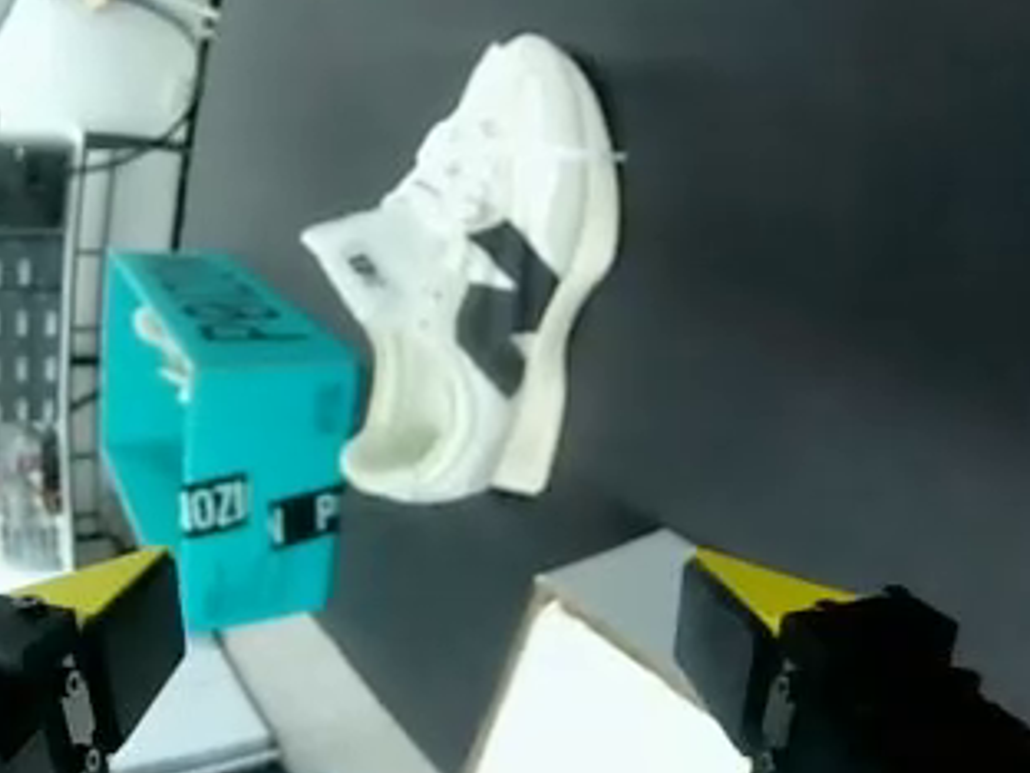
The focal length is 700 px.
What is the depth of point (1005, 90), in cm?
21.4
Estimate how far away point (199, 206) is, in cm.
101.0
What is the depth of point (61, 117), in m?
2.77
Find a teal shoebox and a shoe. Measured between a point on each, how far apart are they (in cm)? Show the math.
Teal shoebox: pixel (229, 394), depth: about 54.5 cm
Shoe: pixel (467, 279), depth: about 37.7 cm
Offset in the image plane: about 20.3 cm
Depth offset = 54.5 - 37.7 = 16.8 cm
Distance = sqrt(offset in the image plane^2 + depth offset^2) = sqrt(20.3^2 + 16.8^2) = 26.4 cm
